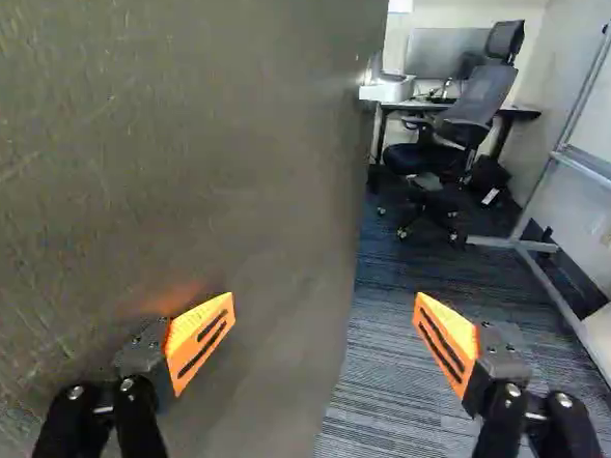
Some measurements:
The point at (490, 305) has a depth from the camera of 122.5 cm.
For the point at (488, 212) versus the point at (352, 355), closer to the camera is the point at (352, 355).
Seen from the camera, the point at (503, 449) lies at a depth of 7.5 cm.
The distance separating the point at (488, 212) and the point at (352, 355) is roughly 186.5 cm.
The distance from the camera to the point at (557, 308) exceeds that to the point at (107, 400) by 101.7 cm.
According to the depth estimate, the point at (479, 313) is 118.3 cm from the camera.
